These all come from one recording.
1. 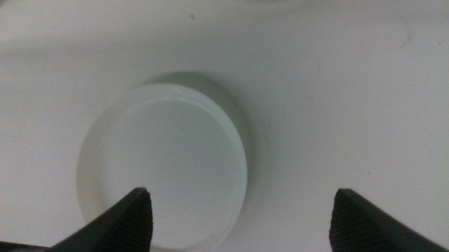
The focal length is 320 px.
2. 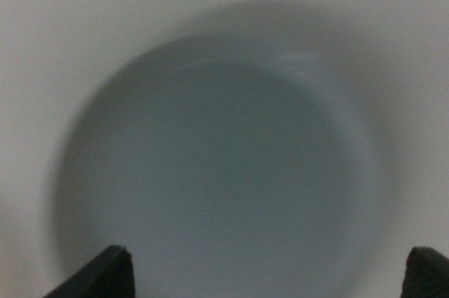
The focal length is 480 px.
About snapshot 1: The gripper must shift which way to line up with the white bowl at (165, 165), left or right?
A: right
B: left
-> B
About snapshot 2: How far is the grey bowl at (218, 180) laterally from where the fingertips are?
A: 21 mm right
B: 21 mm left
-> B
